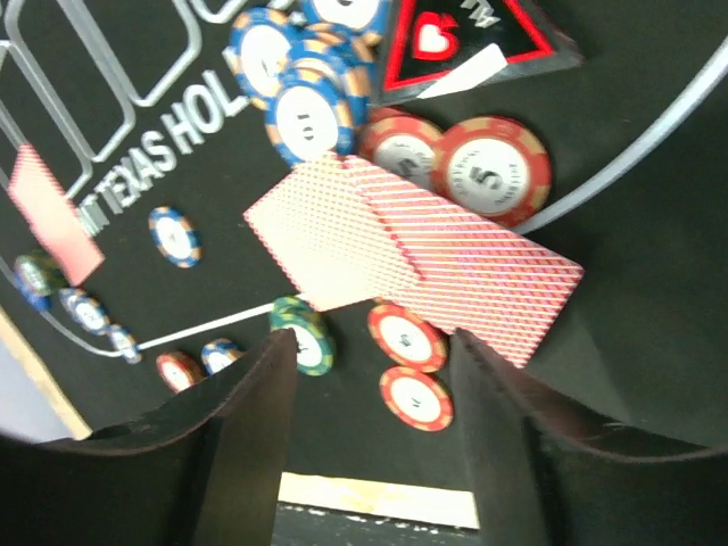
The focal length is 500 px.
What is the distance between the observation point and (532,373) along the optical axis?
0.198 metres

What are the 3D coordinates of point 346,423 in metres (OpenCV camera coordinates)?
(-0.011, 0.092, 0.299)

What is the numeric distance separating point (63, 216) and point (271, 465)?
0.362 m

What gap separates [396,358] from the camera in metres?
0.236

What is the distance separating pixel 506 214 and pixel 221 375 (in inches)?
4.28

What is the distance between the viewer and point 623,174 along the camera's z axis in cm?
14.5

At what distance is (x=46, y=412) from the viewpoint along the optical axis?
0.764 metres

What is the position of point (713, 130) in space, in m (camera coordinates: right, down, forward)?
(0.092, -0.038, 0.127)

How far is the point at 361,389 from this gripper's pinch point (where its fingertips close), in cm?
12.9

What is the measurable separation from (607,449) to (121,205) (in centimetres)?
33.0

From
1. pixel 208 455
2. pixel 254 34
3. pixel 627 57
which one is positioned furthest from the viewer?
pixel 254 34

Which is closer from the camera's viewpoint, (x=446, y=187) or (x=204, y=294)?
(x=446, y=187)

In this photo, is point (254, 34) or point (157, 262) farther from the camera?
point (157, 262)

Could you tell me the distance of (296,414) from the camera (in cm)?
32.7

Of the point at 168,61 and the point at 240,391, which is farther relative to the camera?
the point at 168,61

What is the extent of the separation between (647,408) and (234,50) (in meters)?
0.214

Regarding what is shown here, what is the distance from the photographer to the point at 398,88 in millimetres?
165

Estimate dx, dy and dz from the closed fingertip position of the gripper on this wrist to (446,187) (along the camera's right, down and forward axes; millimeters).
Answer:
(27, -58, 24)

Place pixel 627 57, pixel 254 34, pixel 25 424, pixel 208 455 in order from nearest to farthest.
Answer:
pixel 208 455 < pixel 627 57 < pixel 254 34 < pixel 25 424

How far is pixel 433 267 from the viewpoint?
185 mm

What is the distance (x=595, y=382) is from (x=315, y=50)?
0.159 meters

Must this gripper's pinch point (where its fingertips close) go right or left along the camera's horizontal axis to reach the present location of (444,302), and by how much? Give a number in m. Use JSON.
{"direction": "right", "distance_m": 0.030}

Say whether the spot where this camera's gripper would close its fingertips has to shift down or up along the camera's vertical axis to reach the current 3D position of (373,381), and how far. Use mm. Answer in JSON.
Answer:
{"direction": "down", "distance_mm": 30}

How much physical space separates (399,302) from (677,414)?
11.0 cm

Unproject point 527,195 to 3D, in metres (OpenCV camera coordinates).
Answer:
(0.053, -0.025, 0.160)

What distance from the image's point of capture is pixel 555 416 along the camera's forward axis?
82mm

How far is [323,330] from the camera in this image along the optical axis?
25.7 cm
